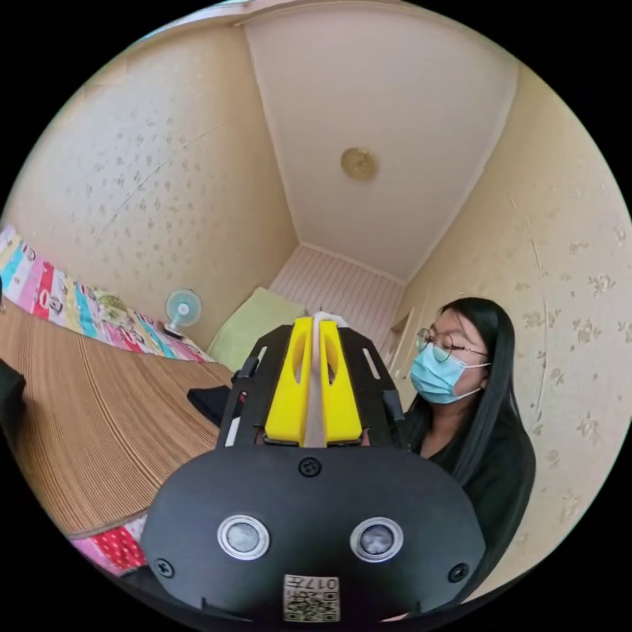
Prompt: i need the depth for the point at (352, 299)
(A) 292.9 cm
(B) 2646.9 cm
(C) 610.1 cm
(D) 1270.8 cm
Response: (A) 292.9 cm

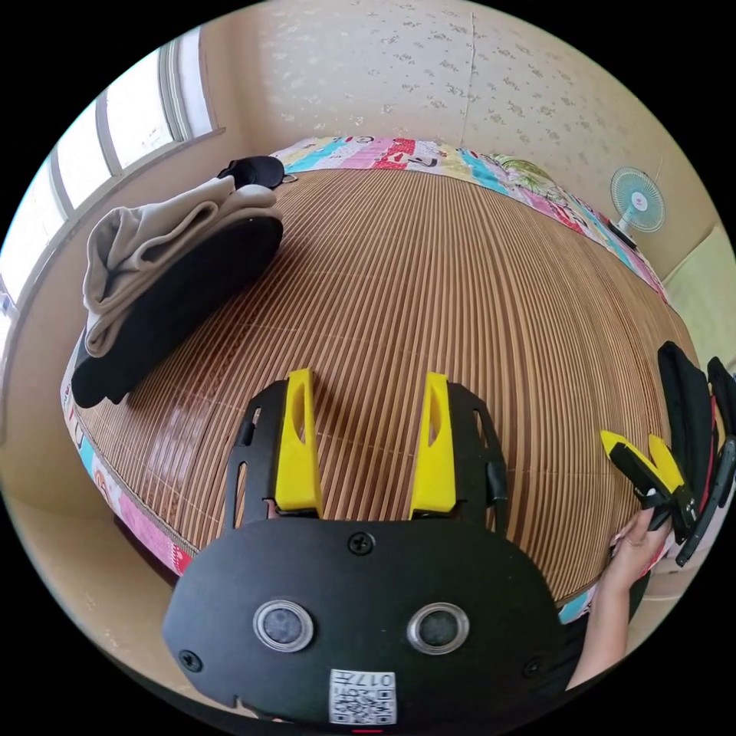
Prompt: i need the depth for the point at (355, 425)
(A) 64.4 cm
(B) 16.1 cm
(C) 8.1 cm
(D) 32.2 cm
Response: (B) 16.1 cm

